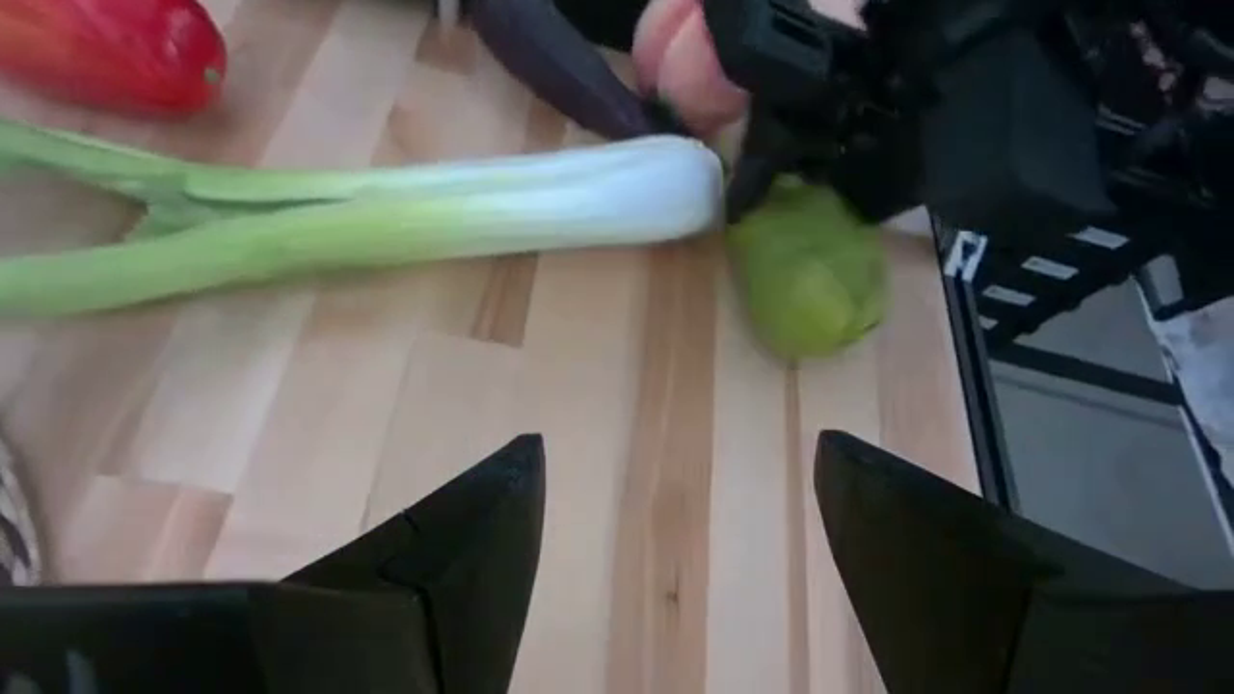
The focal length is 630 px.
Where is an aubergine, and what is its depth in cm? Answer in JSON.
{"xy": [550, 56], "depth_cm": 33.1}
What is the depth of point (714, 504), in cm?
26.5
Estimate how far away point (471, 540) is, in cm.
6.9
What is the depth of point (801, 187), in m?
0.299
